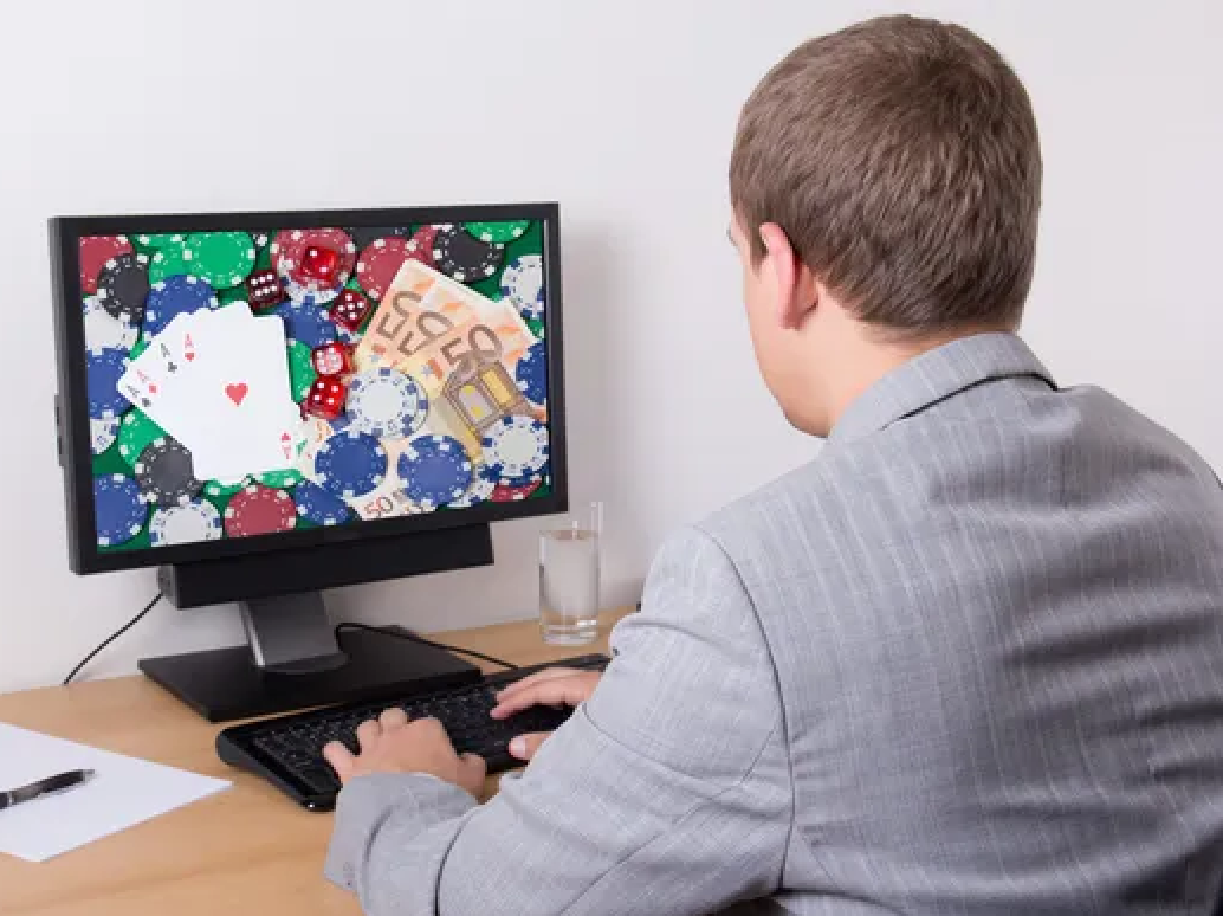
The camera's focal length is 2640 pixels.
Prompt: How far off is the black keyboard located at <327, 725> from whoever took this picture?
Options: 2.43 meters | 3.62 meters
Response: 2.43 meters

Prompt: How far from the camera would you say the pen located at <22, 794> is?
Options: 0.86 meters | 3.79 meters | 2.31 meters | 1.41 meters
Response: 2.31 meters

Prompt: Which one's further back, the spot at pixel <883, 422> or the spot at pixel <282, 398>?
Options: the spot at pixel <883, 422> | the spot at pixel <282, 398>
Response: the spot at pixel <282, 398>

Prompt: For this image, determine the depth of the monitor stand located at <303, 663>.
Options: 1.84 meters | 2.65 meters | 1.28 meters
Response: 2.65 meters

